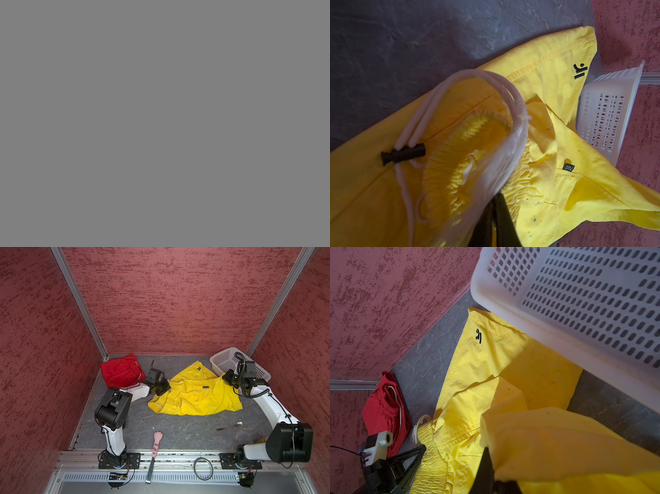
| farther from camera (the point at (573,93) vs the point at (421,60)) | point at (573,93) |
| farther from camera (the point at (652,67) vs the point at (429,52)) | point at (652,67) |
| farther from camera (the point at (348,178) vs the point at (548,229)) | point at (548,229) |
| the point at (379,99) distance to camera (cm) | 8.4 |
| straight-line distance the point at (421,60) to the point at (573,93) (cm) | 30.4 |
